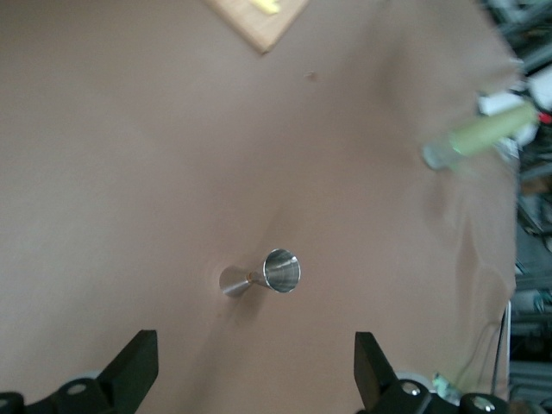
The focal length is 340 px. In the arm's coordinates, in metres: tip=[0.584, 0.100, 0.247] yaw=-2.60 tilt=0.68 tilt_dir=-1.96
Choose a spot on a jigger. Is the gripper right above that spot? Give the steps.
Jigger: pixel (279, 273)
Where the gripper would land: (145, 326)
Gap right in the image ≈ 0.123 m
Gap up in the image ≈ 0.055 m
Image right, in the arm's axes = (cos(yaw), sin(yaw)) = (cos(-2.60), sin(-2.60)) = (-0.857, -0.516)
Image up, in the arm's axes = (-sin(yaw), cos(yaw)) = (0.516, -0.857)
Move = gap right · image right + gap up · image up = 0.123 · (-0.857, -0.516) + 0.055 · (0.516, -0.857) = (-0.077, -0.111) m
Target = tip + move = (0.584, 0.100) + (-0.077, -0.111) = (0.507, -0.011) m
Length of the move = √((-0.077)² + (-0.111)²) = 0.135 m
Lined up (within 0.02 m)? 0.135 ≥ 0.02, so no
